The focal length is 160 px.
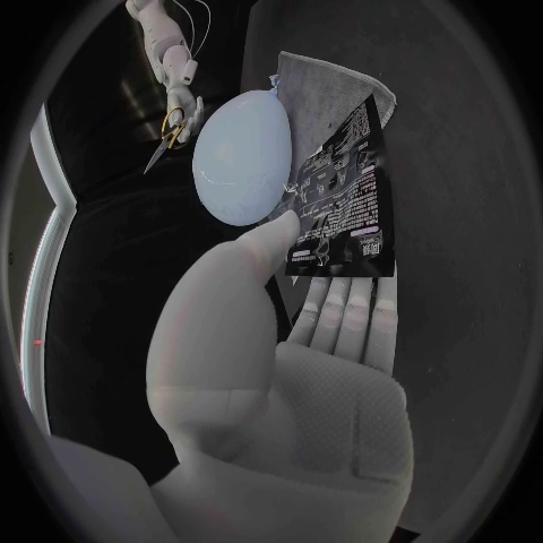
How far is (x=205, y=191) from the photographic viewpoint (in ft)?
0.73

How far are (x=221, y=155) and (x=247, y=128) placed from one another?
4.8 centimetres

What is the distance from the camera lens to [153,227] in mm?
803

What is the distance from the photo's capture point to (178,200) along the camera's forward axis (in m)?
0.89

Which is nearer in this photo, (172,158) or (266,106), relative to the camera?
(266,106)

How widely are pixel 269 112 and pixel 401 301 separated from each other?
9.77 inches

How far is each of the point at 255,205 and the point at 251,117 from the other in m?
0.11

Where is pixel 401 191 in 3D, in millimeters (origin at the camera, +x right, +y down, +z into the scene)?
(121, -61, 106)

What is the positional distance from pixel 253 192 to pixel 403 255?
0.671 ft

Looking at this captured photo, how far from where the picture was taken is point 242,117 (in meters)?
0.17

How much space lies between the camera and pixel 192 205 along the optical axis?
89.7 centimetres

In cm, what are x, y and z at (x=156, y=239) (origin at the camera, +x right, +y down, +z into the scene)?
(-72.6, -16.8, 78.8)

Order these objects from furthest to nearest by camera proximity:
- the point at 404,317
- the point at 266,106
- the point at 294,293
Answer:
1. the point at 294,293
2. the point at 266,106
3. the point at 404,317

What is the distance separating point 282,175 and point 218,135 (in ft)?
0.35

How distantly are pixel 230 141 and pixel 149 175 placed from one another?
4.168ft

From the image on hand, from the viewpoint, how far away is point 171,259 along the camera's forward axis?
77.8 centimetres

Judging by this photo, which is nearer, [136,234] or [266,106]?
[266,106]

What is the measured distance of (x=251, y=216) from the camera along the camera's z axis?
25.6cm

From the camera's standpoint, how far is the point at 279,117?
0.18 metres

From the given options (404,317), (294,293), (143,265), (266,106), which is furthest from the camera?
(143,265)

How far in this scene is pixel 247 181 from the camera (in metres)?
0.21

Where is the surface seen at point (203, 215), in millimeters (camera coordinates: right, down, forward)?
(-438, -289, 881)

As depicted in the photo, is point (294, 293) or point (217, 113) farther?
point (294, 293)
